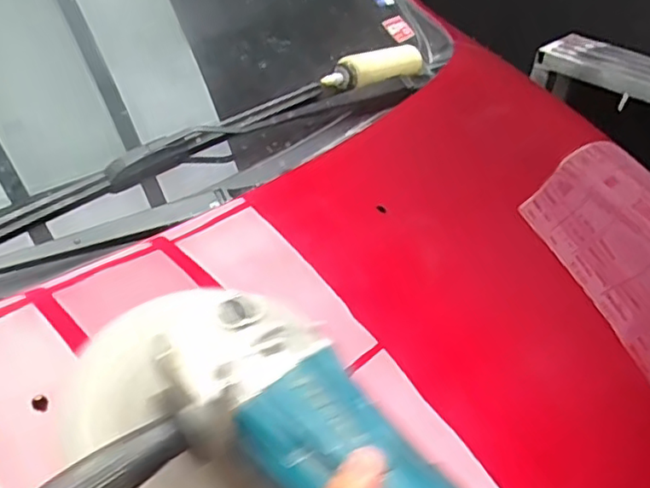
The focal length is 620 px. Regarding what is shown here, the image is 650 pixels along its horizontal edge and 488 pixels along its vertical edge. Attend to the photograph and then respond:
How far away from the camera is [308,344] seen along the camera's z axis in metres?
0.386

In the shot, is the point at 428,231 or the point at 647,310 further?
the point at 428,231

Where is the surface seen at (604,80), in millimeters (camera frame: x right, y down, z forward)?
(907, -530, 2004)

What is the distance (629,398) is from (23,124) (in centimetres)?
177.4

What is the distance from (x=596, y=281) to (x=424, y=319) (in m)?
0.578

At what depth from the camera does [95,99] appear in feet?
6.098

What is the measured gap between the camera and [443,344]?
6.198 ft

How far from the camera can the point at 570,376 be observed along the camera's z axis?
64.95 inches

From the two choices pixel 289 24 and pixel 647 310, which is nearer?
pixel 289 24

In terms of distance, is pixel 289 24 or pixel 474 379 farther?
pixel 474 379

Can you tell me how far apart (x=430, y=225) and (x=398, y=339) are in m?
0.416

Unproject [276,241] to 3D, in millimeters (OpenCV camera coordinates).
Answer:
(-182, -11, 2334)

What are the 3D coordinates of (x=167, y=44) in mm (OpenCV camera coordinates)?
(-497, -628, 1949)

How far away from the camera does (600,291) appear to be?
1469 millimetres

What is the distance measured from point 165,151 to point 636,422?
4.568 ft

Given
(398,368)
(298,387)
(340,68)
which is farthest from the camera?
(398,368)

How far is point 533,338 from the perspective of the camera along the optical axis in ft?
5.589

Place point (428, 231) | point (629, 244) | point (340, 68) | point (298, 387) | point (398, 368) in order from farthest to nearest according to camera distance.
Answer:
point (398, 368)
point (428, 231)
point (629, 244)
point (340, 68)
point (298, 387)

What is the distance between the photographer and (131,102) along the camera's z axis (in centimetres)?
200.9

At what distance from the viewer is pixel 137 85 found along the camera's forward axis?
2.008m

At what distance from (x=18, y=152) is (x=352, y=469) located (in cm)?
170.9

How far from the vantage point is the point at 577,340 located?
5.196ft

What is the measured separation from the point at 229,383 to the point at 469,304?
59.13 inches
